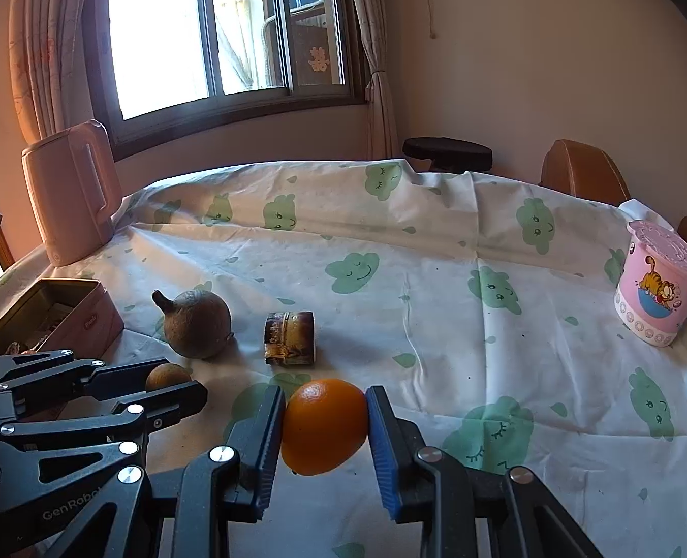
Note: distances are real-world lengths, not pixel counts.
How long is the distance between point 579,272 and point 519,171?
215.8 cm

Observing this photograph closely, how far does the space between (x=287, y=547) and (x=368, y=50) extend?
8.019 feet

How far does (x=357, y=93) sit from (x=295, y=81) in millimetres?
579

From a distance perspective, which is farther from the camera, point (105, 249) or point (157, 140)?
point (157, 140)

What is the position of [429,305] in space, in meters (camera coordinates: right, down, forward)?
(0.065, 0.019, 0.229)

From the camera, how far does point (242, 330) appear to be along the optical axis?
21.3 centimetres

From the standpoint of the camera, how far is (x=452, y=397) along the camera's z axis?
15.9 centimetres

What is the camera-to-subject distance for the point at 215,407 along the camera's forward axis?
16.0 cm

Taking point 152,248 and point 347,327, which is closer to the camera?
point 347,327

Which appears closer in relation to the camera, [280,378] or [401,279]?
[280,378]

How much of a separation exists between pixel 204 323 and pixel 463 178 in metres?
0.306

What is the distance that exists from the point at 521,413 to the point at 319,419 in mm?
119

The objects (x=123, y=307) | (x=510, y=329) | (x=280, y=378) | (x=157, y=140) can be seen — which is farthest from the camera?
(x=157, y=140)

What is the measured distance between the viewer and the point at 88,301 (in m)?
0.186

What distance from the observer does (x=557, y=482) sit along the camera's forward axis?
0.105 meters

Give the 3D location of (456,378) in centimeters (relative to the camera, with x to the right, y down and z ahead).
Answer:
(6.8, 5.7, 17.1)

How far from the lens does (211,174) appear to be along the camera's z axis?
410mm

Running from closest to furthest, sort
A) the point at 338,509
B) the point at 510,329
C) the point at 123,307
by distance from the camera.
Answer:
1. the point at 338,509
2. the point at 510,329
3. the point at 123,307

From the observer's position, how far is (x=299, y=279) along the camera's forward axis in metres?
0.269

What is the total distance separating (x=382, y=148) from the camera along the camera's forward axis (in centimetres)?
216.7

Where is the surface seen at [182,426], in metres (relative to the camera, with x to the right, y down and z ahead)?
(-0.092, 0.083, 0.148)

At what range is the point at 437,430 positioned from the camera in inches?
5.60

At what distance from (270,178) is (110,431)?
0.349 m
